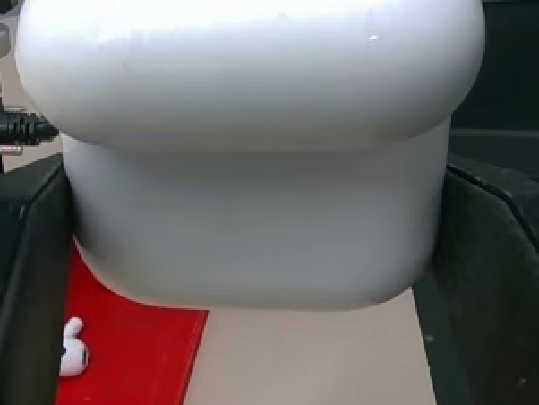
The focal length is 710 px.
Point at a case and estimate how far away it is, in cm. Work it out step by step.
Position in the image: (249, 140)
Edge pixels: (59, 129), (448, 129)
Apparent size = 448 − 59 = 389 px
Real size ≈ 4.6 cm
Depth = focal length × real size / apparent size = 710 × 4.6 / 389 = 8.4 cm
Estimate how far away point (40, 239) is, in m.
0.082
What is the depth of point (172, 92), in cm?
7.4
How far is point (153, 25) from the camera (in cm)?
7.3
